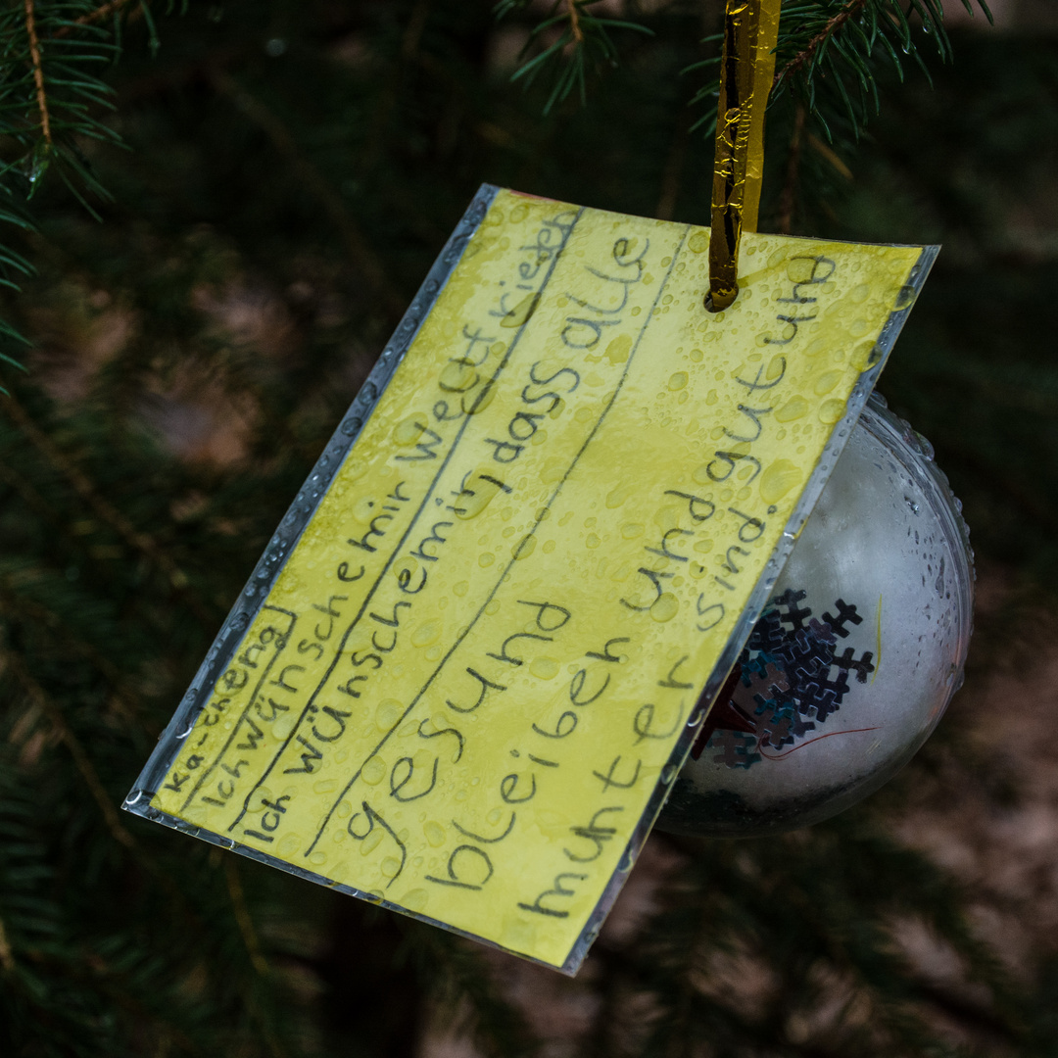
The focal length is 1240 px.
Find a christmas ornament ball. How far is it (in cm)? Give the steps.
Location: (839, 649)
Edge pixels: (744, 837), (931, 450)
Span in pixels = sqrt((931 - 744)^2 + (837 - 450)^2) = 430 px
Actual span: about 9.2 cm
Depth = focal length * actual span / span in pixels = 1240 * 9.2 / 430 = 26.5 cm
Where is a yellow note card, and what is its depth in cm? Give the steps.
Location: (526, 568)
Edge pixels: (304, 873), (768, 238)
Span in pixels = sqrt((768 - 304)^2 + (873 - 238)^2) = 786 px
Actual span: about 16.0 cm
Depth = focal length * actual span / span in pixels = 1240 * 16.0 / 786 = 25.2 cm
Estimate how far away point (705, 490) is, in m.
0.245
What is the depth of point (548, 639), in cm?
24.7
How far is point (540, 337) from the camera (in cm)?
27.3
